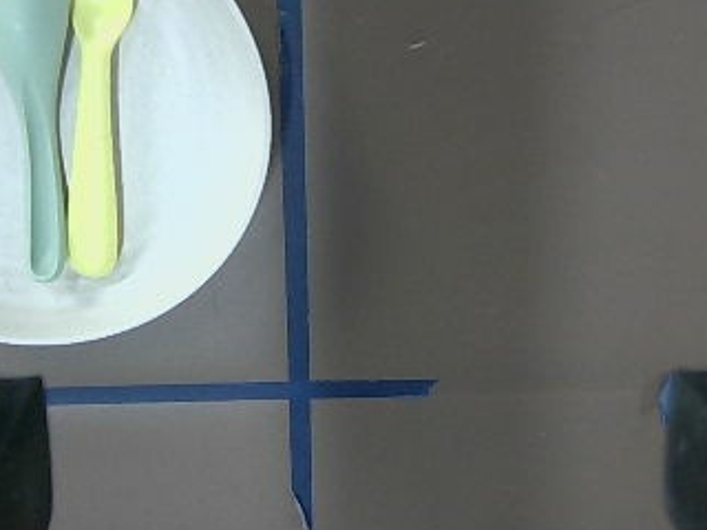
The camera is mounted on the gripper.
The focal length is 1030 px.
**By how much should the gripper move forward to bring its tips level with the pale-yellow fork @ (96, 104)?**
around 0.258 m

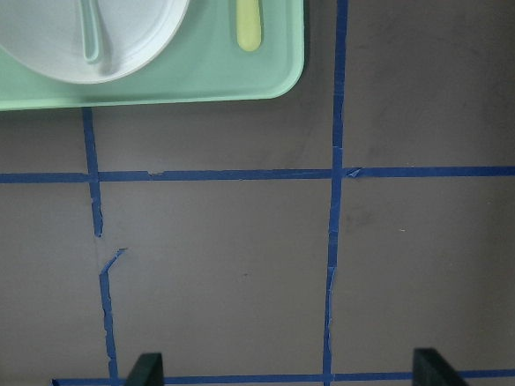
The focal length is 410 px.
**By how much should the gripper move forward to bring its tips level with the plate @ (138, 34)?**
around 0.228 m

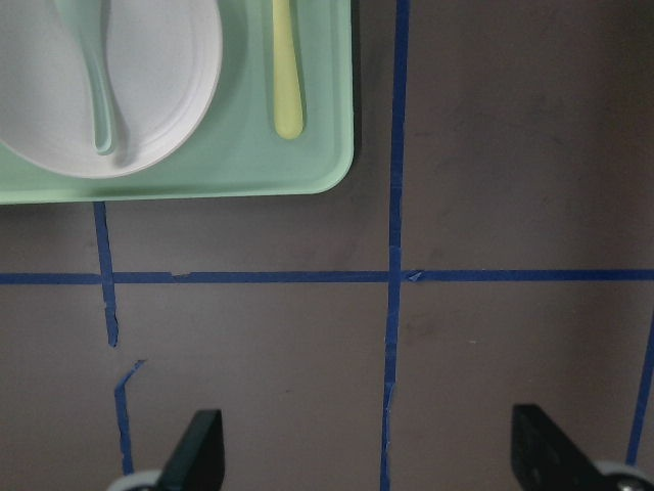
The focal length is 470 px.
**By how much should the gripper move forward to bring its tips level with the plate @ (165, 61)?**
around 0.213 m

